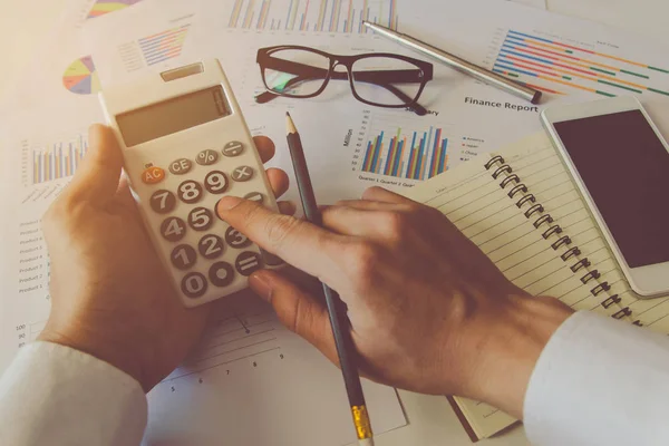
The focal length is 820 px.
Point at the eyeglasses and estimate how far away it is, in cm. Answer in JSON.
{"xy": [360, 76], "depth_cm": 62.1}
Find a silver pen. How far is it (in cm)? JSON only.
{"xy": [458, 62], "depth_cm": 61.8}
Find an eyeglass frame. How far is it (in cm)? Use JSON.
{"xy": [347, 76], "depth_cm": 62.3}
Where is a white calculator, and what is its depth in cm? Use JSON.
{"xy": [192, 175], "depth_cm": 51.0}
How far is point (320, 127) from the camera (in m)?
0.594
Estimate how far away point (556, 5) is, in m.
0.661
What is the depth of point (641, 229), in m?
0.528
